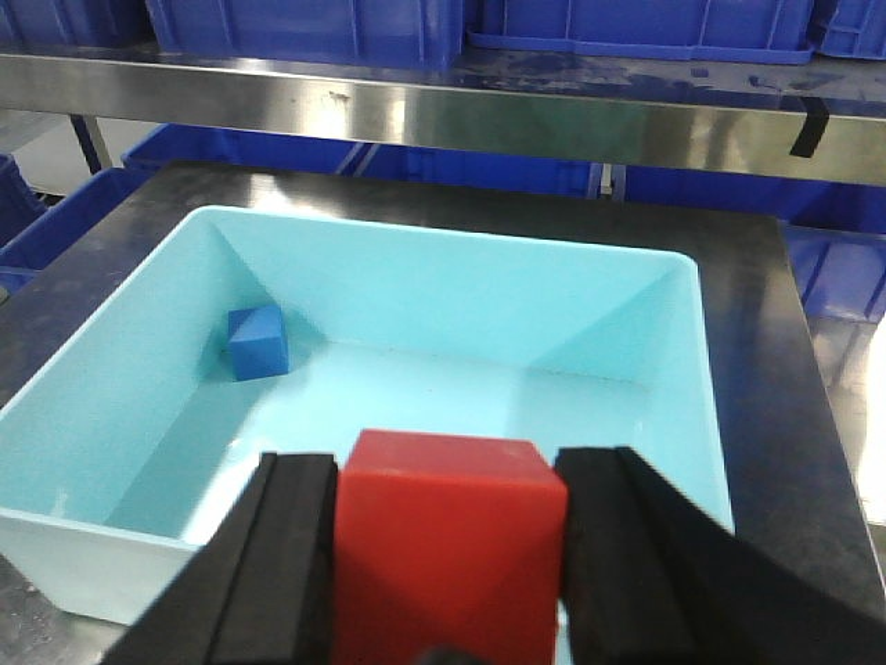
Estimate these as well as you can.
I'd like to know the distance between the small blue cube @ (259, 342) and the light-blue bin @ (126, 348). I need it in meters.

Roughly 0.084 m in a straight line.

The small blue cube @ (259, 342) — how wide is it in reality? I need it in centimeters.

I'd put it at 3.7 cm.

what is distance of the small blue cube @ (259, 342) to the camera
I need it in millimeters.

Roughly 446 mm.

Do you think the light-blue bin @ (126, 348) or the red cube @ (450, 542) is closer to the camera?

the red cube

